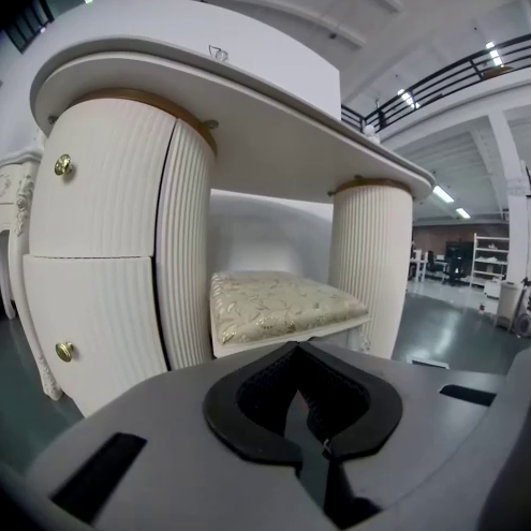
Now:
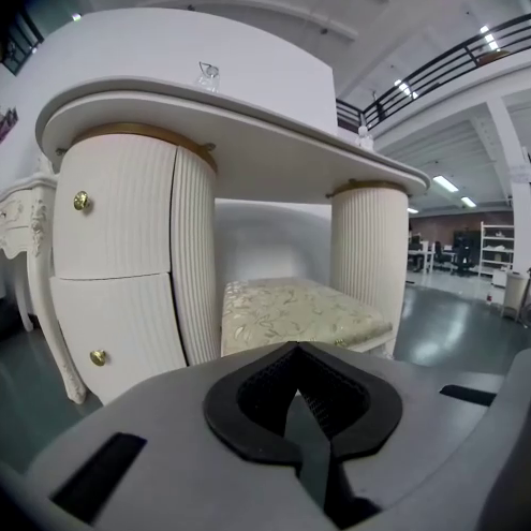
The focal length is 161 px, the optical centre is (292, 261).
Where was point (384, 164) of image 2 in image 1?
[392, 160]
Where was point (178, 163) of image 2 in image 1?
[175, 137]
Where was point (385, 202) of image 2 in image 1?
[390, 201]
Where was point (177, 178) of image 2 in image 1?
[172, 152]
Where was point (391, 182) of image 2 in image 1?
[396, 181]
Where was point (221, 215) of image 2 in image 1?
[216, 207]
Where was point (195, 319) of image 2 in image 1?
[180, 313]
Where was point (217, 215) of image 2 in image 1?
[212, 205]
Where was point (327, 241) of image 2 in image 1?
[325, 242]
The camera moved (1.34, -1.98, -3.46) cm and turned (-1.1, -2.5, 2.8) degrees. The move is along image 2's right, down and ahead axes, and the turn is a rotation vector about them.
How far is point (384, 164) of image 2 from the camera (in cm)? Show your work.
In image 1: (392, 160)
Lens distortion: too large to triangulate
Estimated depth ≈ 34.4 cm
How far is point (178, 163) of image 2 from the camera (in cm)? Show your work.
In image 1: (175, 137)
Lens distortion: too large to triangulate
Estimated depth ≈ 22.2 cm
